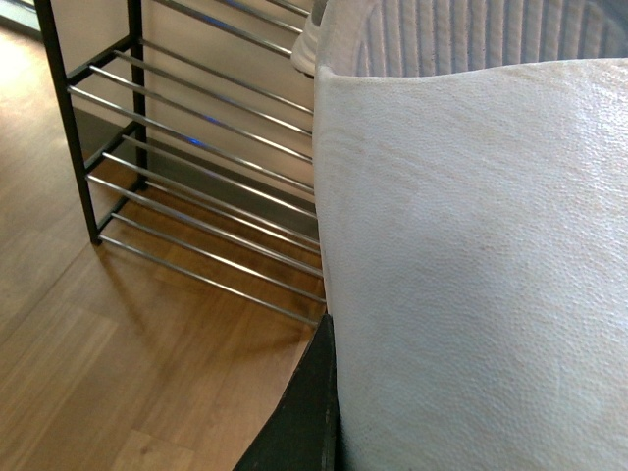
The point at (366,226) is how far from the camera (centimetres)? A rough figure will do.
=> ~7 centimetres.
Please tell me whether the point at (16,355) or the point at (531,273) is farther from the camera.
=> The point at (16,355).
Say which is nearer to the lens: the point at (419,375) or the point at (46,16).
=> The point at (419,375).
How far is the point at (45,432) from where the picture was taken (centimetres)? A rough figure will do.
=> ~49 centimetres.
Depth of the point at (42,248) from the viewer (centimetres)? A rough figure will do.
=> ~62 centimetres.
